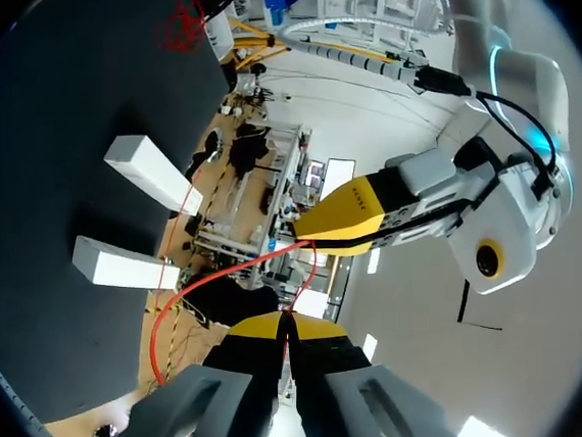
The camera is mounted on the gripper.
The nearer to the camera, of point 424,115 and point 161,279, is point 161,279.
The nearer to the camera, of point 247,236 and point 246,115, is point 246,115.
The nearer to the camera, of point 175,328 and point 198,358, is point 175,328.
